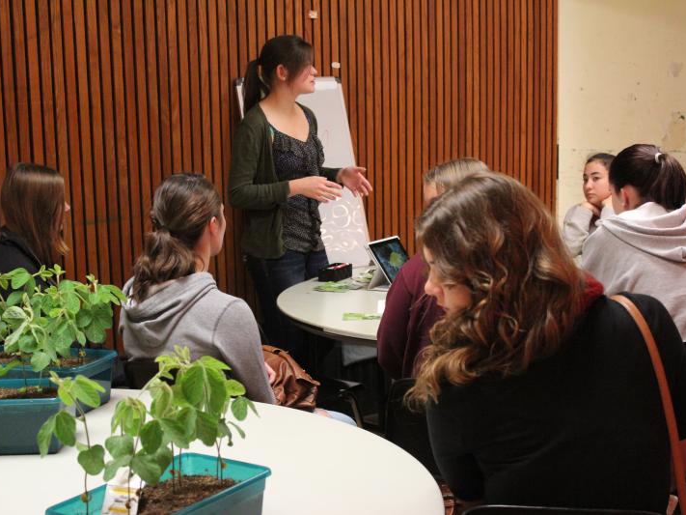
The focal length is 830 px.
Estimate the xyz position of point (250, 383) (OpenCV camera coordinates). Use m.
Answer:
(-0.26, 0.35, 2.34)

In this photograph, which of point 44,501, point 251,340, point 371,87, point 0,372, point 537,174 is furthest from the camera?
point 537,174

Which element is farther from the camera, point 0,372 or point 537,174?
point 537,174

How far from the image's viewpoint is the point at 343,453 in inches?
69.8

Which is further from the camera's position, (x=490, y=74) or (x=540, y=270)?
(x=490, y=74)

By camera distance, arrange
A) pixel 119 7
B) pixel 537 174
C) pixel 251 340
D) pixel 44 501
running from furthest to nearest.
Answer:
pixel 537 174 → pixel 119 7 → pixel 251 340 → pixel 44 501

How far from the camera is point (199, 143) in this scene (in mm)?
5104

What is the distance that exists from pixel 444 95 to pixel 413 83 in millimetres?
321

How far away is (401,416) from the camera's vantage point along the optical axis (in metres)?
2.70

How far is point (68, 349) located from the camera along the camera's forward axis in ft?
6.15

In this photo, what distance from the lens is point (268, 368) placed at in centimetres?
265

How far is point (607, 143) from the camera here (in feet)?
23.9

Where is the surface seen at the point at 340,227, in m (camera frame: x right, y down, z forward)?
(-0.02, -0.19, 5.37)

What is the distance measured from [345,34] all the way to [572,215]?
77.5 inches

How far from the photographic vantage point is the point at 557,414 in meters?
1.58

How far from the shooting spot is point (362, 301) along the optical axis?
12.4 feet

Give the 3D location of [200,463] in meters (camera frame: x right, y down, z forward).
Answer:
(-0.24, 0.35, 1.40)

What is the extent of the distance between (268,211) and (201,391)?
11.4ft

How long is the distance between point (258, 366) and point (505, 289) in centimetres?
98

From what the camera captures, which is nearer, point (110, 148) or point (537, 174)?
point (110, 148)

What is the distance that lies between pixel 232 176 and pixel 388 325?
214cm

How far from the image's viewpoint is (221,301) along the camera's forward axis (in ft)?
7.73

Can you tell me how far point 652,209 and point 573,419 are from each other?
64.3 inches
